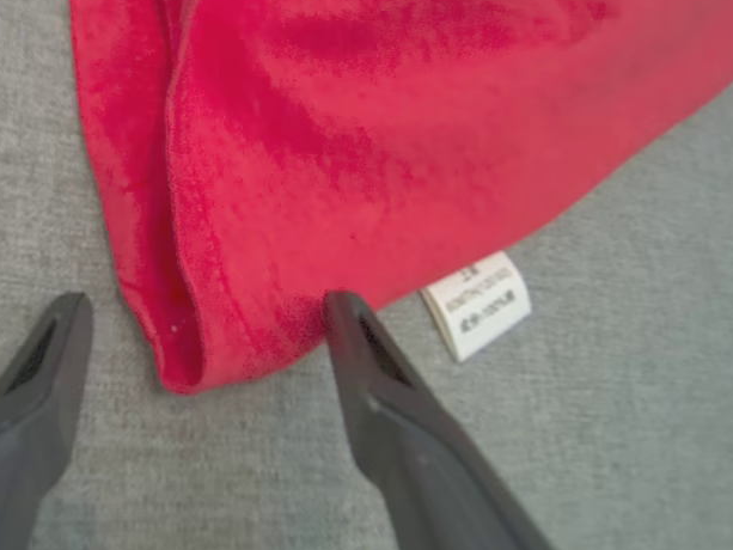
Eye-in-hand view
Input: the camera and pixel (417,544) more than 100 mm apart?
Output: no
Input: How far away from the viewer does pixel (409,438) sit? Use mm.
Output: approximately 76 mm
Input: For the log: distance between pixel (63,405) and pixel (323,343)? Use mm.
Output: approximately 52 mm
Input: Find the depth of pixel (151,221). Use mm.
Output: approximately 96 mm
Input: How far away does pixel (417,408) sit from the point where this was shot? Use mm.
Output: approximately 80 mm
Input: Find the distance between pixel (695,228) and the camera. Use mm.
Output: approximately 192 mm
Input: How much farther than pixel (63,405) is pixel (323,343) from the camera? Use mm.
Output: approximately 40 mm
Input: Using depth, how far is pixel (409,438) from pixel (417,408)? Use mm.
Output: approximately 5 mm
